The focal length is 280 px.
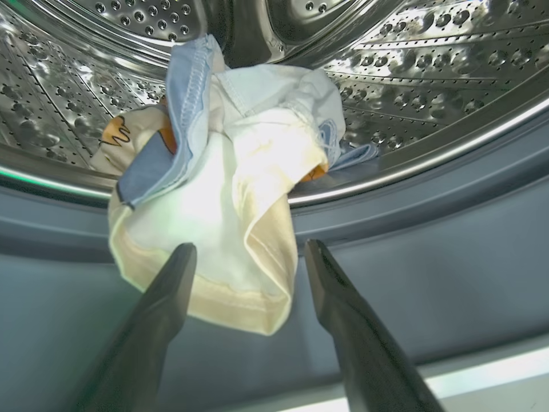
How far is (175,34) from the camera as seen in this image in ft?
1.055

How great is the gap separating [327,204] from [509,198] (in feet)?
0.247

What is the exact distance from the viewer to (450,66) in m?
0.255

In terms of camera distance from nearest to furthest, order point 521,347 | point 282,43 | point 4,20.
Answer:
point 521,347
point 4,20
point 282,43

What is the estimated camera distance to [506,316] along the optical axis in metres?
0.100

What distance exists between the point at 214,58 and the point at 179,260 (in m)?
0.115

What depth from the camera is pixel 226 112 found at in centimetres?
14.2

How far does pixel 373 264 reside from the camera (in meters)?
0.125

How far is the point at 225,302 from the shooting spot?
0.108m

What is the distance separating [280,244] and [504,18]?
27.7 cm

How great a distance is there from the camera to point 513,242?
4.35 inches

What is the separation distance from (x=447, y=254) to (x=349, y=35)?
31.0cm

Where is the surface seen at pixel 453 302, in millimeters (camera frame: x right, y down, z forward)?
(66, 36, 108)

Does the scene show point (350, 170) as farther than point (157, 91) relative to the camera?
No

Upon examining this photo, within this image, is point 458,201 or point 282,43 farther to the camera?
point 282,43

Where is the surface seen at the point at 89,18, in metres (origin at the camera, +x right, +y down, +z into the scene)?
(-0.205, -0.209, 0.289)

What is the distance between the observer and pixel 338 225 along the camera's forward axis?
5.52 inches

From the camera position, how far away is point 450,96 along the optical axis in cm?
25.1

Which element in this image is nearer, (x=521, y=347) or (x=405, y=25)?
(x=521, y=347)

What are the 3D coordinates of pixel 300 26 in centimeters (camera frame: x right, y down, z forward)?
(3.1, -21.7, 33.5)

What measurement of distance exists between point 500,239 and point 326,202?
0.238 ft

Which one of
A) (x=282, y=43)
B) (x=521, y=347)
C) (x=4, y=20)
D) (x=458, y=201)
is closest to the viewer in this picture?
(x=521, y=347)

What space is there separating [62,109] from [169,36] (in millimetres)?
158
